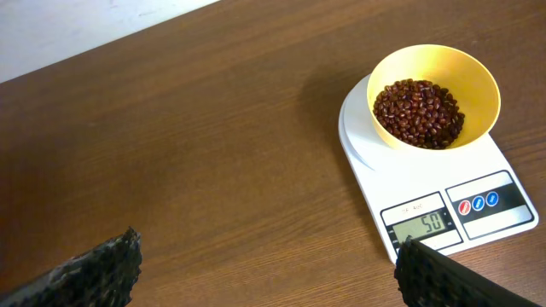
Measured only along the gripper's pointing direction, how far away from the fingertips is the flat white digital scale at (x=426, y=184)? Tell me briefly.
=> Something like 18.3 centimeters.
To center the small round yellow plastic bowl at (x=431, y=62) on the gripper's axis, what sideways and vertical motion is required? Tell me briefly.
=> Move the gripper 17.1 centimeters to the right and 3.0 centimeters up.
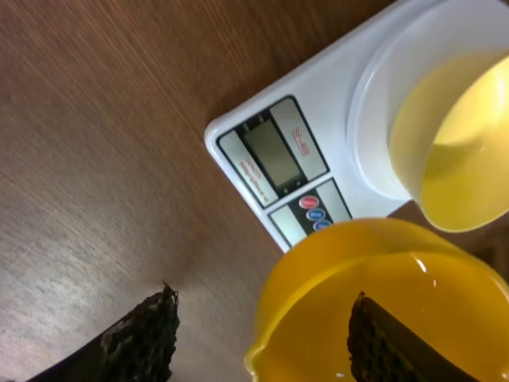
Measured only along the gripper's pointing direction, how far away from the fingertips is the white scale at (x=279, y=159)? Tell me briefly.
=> Something like 14.7 centimeters.
